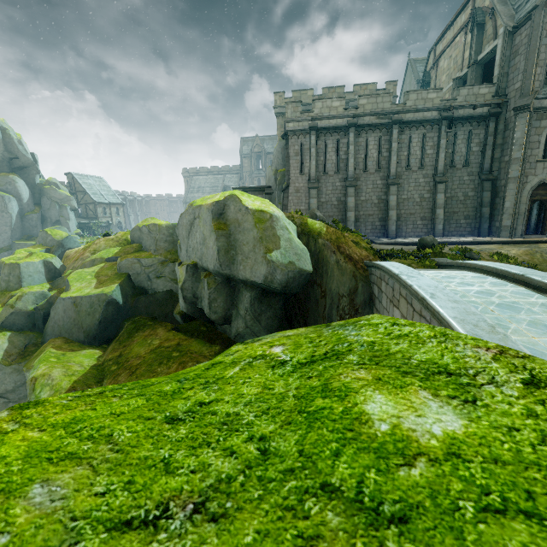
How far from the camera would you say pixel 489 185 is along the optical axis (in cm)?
2042

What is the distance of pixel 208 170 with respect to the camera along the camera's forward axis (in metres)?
73.3

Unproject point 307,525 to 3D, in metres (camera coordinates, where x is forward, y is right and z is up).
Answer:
(0.60, 0.07, -0.55)

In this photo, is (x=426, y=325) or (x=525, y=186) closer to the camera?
(x=426, y=325)

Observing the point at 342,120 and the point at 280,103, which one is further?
the point at 280,103

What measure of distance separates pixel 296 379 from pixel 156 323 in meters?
14.3

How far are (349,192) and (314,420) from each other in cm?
2295

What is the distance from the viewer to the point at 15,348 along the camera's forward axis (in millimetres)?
14773

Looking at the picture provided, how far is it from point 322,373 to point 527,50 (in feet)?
88.6

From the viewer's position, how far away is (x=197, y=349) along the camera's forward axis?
11242 mm

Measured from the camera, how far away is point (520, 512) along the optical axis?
566 mm

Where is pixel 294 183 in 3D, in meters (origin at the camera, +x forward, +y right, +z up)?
(22.91, 1.75, 7.55)

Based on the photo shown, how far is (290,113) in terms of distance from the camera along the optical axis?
21609mm

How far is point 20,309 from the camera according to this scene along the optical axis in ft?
51.5

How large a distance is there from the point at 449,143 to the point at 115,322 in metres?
26.0

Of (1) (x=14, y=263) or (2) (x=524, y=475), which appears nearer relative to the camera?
(2) (x=524, y=475)

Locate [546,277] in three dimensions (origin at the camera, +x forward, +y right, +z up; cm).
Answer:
(687, 686, -10)

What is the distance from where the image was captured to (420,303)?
6238 millimetres

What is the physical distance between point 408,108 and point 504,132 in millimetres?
6903

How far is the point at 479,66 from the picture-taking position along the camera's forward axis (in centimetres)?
2212

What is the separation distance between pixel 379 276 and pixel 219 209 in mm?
6863

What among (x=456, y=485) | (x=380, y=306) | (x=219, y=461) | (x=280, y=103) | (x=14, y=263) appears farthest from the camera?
(x=280, y=103)

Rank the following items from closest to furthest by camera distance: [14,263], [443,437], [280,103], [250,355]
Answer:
[443,437] < [250,355] < [14,263] < [280,103]
